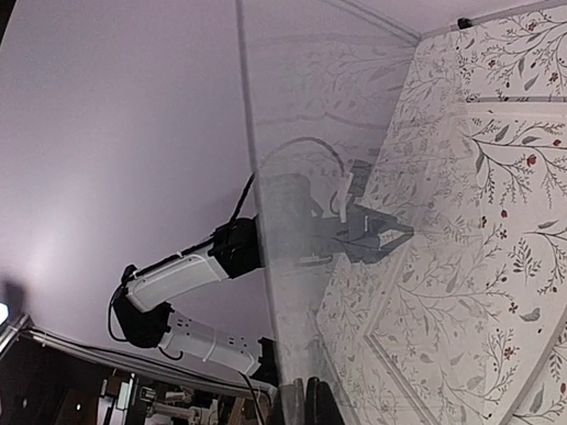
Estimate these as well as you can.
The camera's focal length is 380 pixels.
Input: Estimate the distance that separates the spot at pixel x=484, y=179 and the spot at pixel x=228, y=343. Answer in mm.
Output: ~524 millimetres
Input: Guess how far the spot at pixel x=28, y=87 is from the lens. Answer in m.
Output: ~0.688 metres
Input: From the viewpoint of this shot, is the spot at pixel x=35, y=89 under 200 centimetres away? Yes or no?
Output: Yes
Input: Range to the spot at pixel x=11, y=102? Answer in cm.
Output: ~68.9 centimetres
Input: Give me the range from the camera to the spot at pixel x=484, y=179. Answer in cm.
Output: ~45.6 centimetres
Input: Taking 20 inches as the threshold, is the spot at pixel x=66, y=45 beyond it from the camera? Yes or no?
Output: Yes
